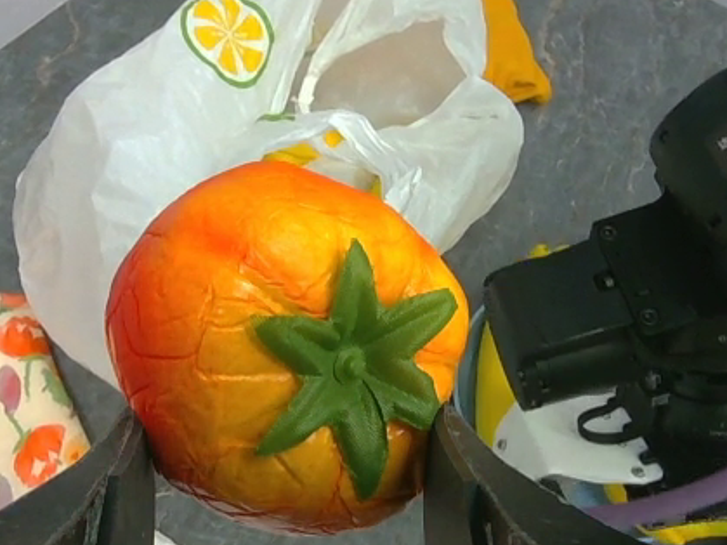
width of the fruit at (288, 325) in scene (inches) = 2.7
the fruit at (288, 325) depth (from camera) (inches) = 4.6
distance from the plastic bag at (330, 52) to the fruit at (288, 325) (inches) = 16.0
